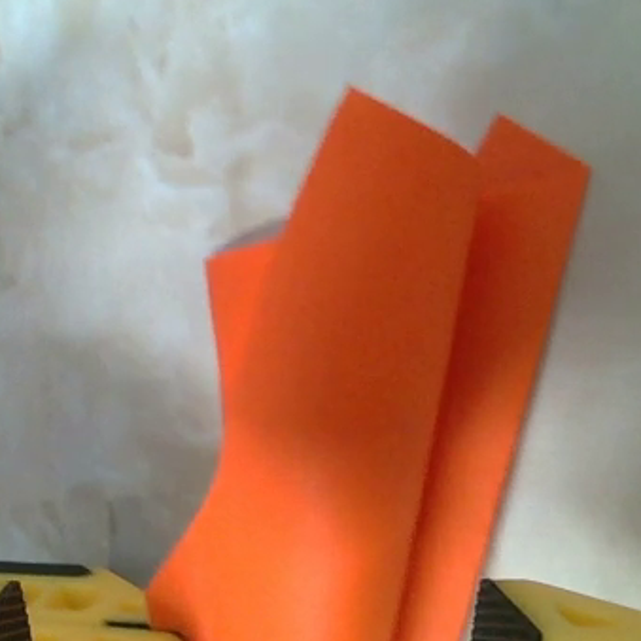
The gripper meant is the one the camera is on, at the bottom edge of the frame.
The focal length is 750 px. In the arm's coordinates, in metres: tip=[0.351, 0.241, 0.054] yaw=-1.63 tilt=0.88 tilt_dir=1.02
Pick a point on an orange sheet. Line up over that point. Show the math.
Orange sheet: pixel (337, 316)
Going straight down, the gripper lands at: (370, 564)
Error right in the image ≈ -0.002 m
Error up in the image ≈ 0.037 m
Image right, in the arm's axes = (cos(yaw), sin(yaw)) = (cos(-1.63), sin(-1.63)) = (-0.059, -0.998)
Image up, in the arm's axes = (-sin(yaw), cos(yaw)) = (0.998, -0.059)
Move = error right × image right + error up × image up = -0.002 × (-0.059, -0.998) + 0.037 × (0.998, -0.059) = (0.037, 0.000) m
Target = tip + move = (0.351, 0.241) + (0.037, 0.000) = (0.388, 0.241) m
Distance to move = √(0.037² + 0.000²) = 0.037 m
Lined up to begin with (within 0.02 m)? 0.037 ≥ 0.02, so no
